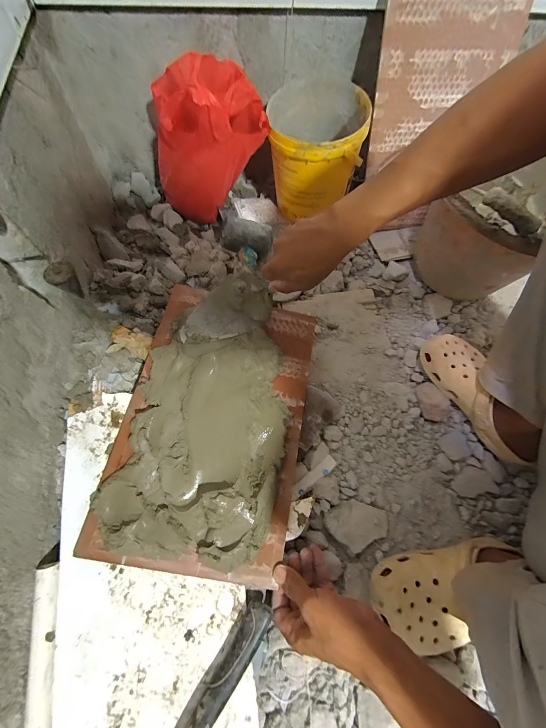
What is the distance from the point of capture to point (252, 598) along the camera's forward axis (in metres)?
0.361

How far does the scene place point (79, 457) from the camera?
0.382m

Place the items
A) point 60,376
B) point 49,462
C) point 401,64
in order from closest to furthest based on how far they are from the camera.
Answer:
point 49,462 < point 60,376 < point 401,64

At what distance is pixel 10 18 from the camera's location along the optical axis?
1.275 ft

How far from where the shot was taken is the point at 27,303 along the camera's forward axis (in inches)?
14.53

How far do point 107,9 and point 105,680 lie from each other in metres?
0.950

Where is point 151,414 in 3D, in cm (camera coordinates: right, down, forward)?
(-16.7, 6.9, 39.3)

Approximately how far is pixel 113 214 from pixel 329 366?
0.625m

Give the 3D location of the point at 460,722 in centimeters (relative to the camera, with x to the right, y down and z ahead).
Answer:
(16.3, 31.2, 24.8)

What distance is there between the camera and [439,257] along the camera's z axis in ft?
1.791

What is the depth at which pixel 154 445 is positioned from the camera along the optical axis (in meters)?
0.382

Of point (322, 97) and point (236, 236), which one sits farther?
point (322, 97)

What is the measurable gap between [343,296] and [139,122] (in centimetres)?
59.2

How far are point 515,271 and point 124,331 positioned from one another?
673 millimetres

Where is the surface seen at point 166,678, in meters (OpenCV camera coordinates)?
(-0.120, 0.353, 0.320)

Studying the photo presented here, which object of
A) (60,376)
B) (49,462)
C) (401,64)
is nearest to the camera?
(49,462)

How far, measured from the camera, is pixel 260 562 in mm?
362

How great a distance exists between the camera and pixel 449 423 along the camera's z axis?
1.724 ft

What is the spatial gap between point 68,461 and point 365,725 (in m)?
0.503

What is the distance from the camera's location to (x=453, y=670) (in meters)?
0.389

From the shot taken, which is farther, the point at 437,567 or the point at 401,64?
the point at 401,64

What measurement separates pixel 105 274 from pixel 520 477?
83.7cm

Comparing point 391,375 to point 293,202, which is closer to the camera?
point 391,375
